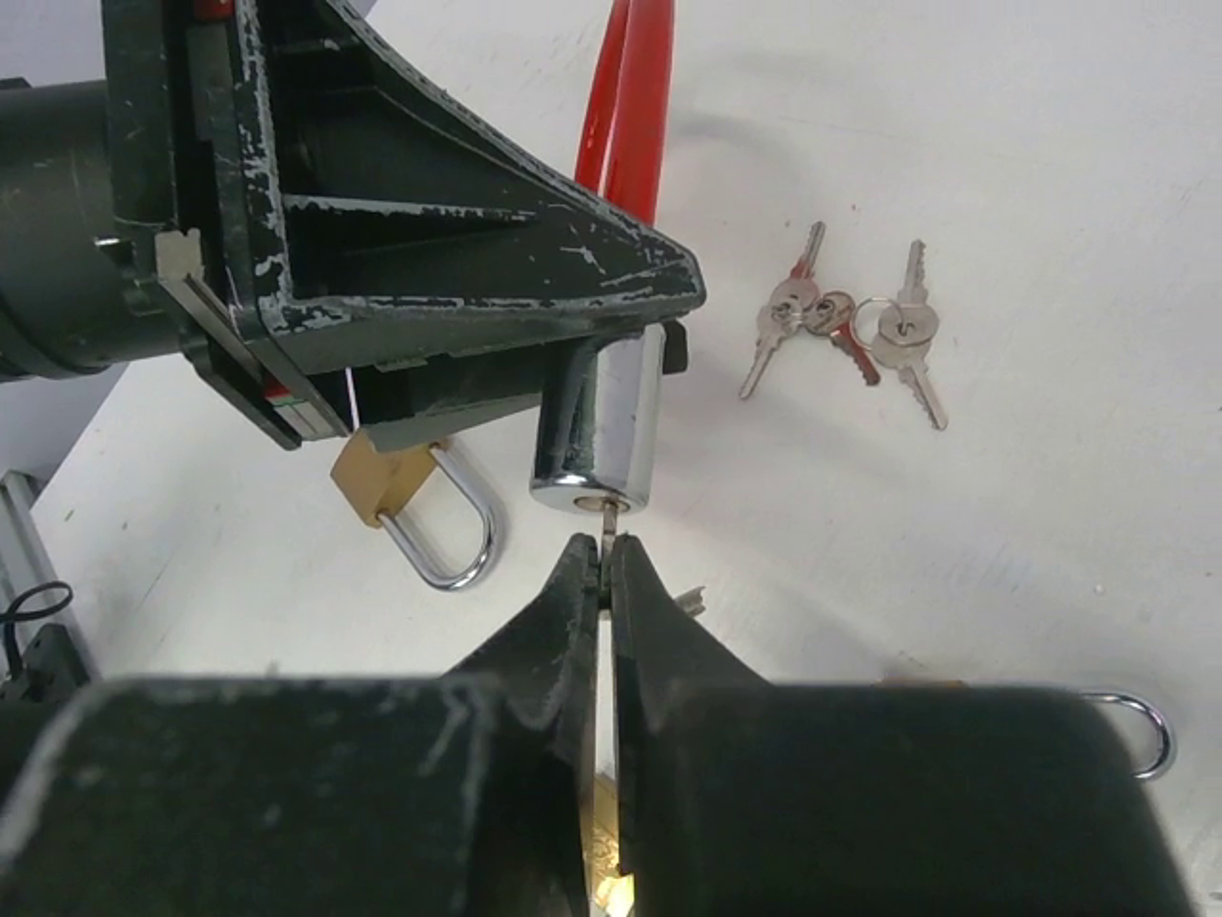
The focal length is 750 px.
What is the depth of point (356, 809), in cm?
3.1
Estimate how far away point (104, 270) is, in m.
0.14
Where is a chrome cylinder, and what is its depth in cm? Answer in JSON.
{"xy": [600, 392], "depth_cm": 14.6}
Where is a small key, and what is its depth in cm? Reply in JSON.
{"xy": [902, 358], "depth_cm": 26.3}
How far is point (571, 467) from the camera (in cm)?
14.2
